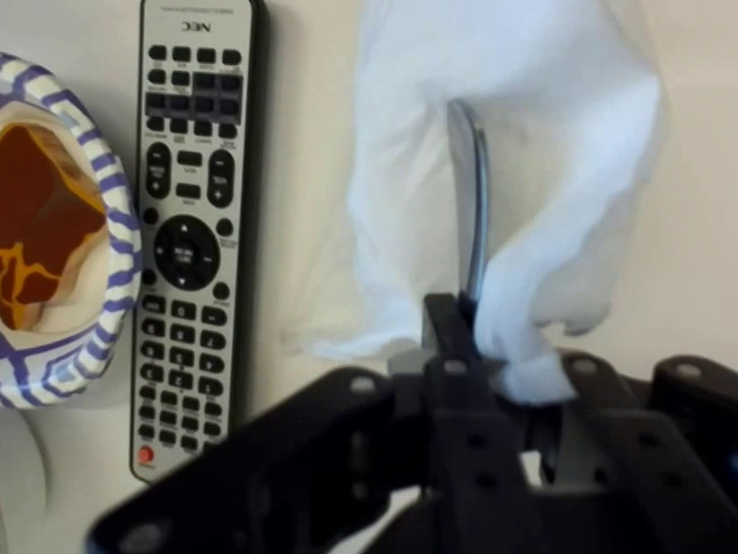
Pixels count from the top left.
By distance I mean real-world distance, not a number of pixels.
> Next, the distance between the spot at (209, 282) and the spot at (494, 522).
The Euclidean distance from the spot at (209, 282) to the spot at (494, 522) measures 199 mm.
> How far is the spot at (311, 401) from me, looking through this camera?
The spot at (311, 401) is at a depth of 114 mm.
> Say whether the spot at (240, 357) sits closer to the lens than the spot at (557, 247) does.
nope
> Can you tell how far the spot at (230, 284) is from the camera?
The picture puts the spot at (230, 284) at a depth of 256 mm.
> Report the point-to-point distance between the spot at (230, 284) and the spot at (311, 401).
Measured point to point, the spot at (230, 284) and the spot at (311, 401) are 150 mm apart.
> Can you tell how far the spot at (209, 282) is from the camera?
Looking through the camera, the spot at (209, 282) is about 259 mm away.
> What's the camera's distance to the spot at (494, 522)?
The z-distance from the camera to the spot at (494, 522) is 78 mm.
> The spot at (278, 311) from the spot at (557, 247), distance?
A string stretched from the spot at (278, 311) to the spot at (557, 247) would measure 146 mm.
